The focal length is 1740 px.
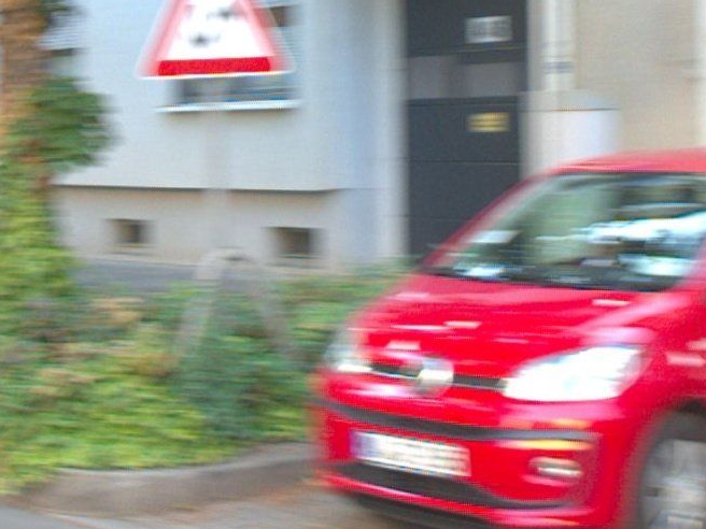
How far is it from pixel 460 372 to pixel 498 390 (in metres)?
0.19

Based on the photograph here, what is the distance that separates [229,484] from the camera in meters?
7.84

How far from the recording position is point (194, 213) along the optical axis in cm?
1820

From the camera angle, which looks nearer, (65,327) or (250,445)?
(250,445)

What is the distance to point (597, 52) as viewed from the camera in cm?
1397

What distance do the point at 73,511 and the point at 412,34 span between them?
30.5ft

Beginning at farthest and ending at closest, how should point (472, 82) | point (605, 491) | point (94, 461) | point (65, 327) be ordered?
point (472, 82)
point (65, 327)
point (94, 461)
point (605, 491)

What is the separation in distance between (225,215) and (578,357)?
1162 cm

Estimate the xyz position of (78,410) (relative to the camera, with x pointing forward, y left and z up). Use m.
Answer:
(7.96, 1.26, -0.64)

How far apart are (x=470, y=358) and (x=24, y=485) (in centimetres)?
239

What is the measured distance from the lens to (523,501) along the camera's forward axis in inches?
254

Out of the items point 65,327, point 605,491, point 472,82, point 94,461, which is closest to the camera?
point 605,491

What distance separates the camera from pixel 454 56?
1600 cm

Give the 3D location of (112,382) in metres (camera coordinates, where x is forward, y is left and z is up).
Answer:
(8.06, 1.12, -0.52)

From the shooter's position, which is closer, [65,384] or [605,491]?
[605,491]

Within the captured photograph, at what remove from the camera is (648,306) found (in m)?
6.60

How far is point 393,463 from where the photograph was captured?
6786 mm

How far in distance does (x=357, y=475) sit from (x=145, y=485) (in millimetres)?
1122

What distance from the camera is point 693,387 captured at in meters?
6.48

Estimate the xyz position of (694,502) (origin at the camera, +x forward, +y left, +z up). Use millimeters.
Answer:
(6467, -1224, -812)

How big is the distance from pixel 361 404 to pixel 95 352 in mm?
2001

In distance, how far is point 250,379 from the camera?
27.0ft

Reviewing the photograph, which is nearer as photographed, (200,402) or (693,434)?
(693,434)
